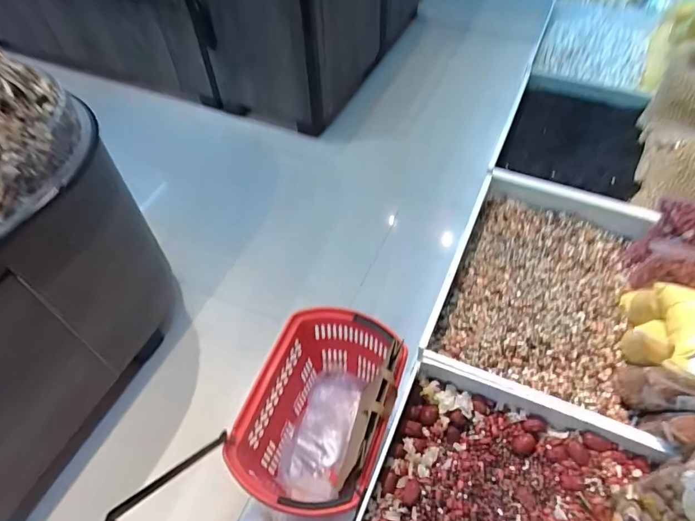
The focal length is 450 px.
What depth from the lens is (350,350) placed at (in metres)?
1.235

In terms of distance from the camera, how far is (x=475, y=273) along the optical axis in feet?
2.467

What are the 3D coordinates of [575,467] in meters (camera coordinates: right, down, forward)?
(0.282, 0.256, 0.543)

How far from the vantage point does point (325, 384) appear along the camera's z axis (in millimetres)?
1346

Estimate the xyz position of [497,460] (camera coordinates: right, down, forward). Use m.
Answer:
(0.195, 0.259, 0.573)

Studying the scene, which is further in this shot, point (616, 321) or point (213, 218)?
point (213, 218)

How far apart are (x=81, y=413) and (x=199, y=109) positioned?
5.449 feet

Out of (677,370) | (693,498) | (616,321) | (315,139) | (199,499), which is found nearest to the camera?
(693,498)

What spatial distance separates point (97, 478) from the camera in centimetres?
133.7

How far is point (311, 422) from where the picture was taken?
1.258 meters

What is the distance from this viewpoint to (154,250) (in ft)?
4.795

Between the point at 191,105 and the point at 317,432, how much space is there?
70.89 inches

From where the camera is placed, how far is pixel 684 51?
2.827 feet

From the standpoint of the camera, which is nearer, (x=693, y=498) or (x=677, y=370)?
(x=693, y=498)

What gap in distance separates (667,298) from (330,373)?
3.094ft

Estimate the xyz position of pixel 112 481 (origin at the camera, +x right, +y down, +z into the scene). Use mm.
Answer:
(-689, 649, 1340)

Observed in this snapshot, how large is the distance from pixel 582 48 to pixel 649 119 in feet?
1.034

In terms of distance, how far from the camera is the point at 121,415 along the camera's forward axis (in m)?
1.420

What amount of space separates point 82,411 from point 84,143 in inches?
24.67

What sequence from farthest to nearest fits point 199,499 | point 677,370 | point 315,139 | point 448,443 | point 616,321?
1. point 315,139
2. point 199,499
3. point 616,321
4. point 448,443
5. point 677,370

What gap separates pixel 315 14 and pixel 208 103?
74.4 centimetres

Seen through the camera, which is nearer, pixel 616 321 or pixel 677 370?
pixel 677 370

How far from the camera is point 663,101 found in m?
0.844
